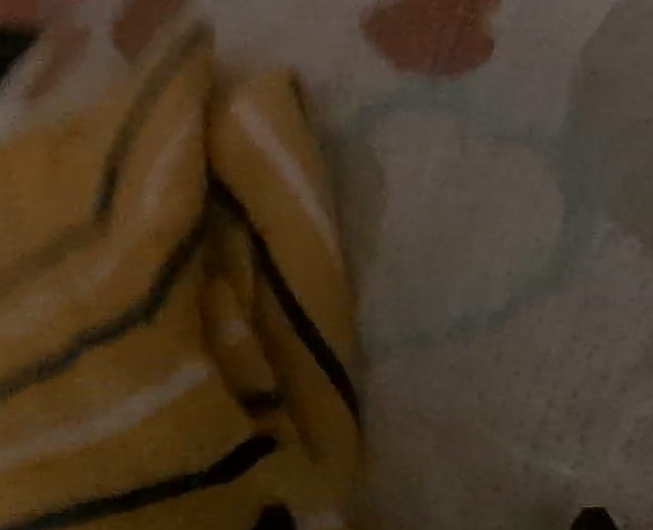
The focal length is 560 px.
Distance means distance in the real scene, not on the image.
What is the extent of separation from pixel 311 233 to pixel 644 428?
0.348 ft

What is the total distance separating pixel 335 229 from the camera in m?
0.17

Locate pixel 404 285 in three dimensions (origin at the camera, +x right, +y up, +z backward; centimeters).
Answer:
(2.2, -0.6, -15.5)

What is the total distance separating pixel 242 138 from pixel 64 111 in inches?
7.60

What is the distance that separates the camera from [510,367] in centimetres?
13.1

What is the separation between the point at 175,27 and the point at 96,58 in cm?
7.5

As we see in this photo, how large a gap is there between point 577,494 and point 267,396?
84mm

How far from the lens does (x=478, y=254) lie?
0.15 m

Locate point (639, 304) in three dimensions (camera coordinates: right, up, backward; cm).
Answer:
(7.5, -0.8, -12.0)

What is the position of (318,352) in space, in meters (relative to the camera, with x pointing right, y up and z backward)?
(-0.002, -0.024, -0.154)

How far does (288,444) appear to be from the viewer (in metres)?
0.14

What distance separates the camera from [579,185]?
14.0 cm

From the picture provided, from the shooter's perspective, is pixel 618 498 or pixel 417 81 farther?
pixel 417 81

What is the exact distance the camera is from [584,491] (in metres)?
0.11

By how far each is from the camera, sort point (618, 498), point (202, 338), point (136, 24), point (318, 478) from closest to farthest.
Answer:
point (618, 498) < point (318, 478) < point (202, 338) < point (136, 24)

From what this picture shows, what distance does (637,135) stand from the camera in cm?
13.7

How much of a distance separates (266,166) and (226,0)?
0.14 metres

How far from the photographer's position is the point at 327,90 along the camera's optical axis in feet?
0.66

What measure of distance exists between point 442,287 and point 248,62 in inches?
5.46

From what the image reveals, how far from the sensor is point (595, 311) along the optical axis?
0.12 m

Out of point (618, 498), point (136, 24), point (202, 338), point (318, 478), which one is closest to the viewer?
point (618, 498)

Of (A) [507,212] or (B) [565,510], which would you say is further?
(A) [507,212]
